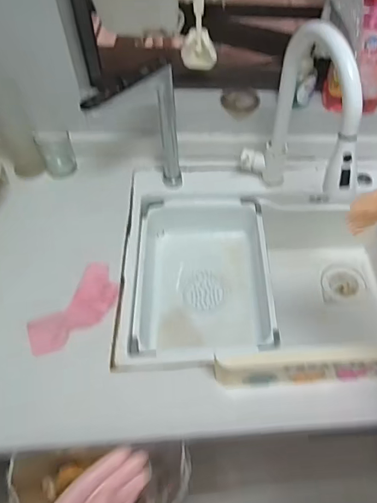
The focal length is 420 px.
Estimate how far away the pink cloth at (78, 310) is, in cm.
69.6
